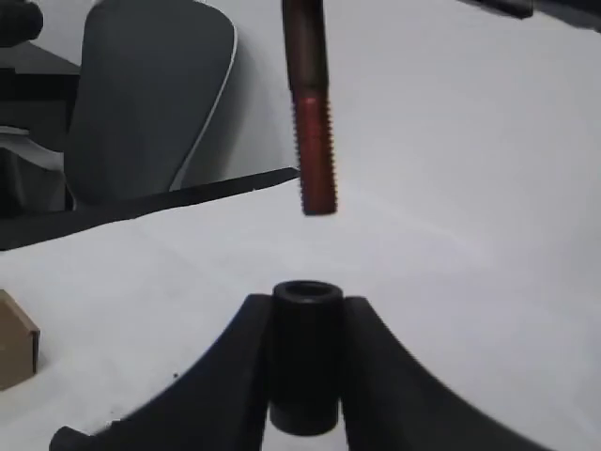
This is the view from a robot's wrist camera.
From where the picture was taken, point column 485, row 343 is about 50 cm away.
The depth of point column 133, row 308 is 45 cm.
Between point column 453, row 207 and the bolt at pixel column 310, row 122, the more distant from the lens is point column 453, row 207.
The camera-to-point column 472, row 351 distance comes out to 49 cm.
